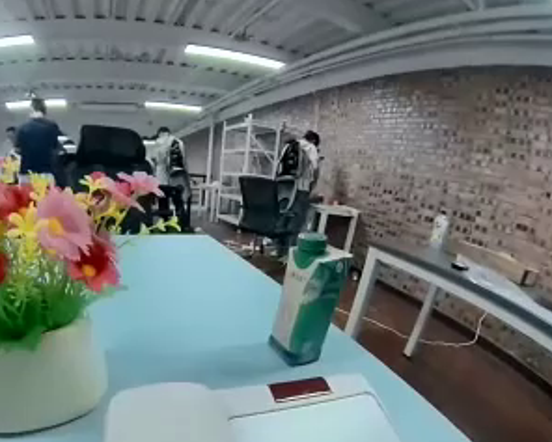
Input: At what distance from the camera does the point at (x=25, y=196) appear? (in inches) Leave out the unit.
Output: 4.1
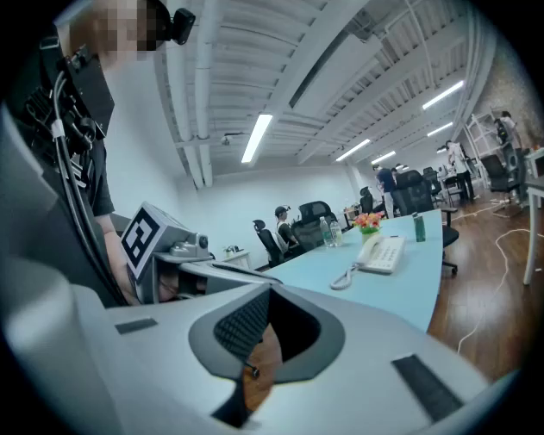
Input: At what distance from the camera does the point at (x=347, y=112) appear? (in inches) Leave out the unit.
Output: 83.5
